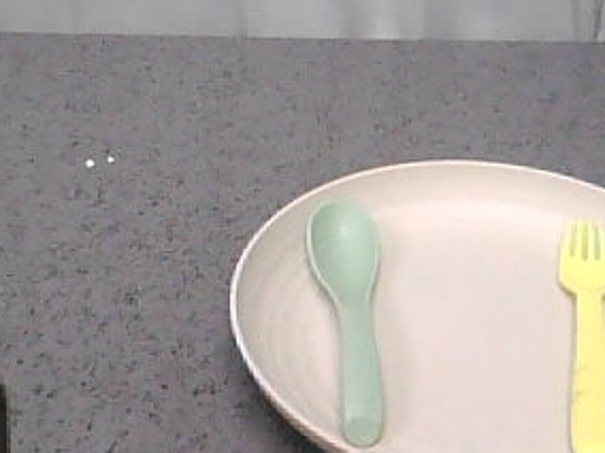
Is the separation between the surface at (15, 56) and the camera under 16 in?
no
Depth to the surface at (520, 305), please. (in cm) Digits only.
48.4
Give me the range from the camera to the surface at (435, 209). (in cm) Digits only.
53.2
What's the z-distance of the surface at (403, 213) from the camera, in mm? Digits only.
528
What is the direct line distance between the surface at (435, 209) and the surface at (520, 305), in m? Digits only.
0.074
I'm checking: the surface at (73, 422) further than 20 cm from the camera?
yes
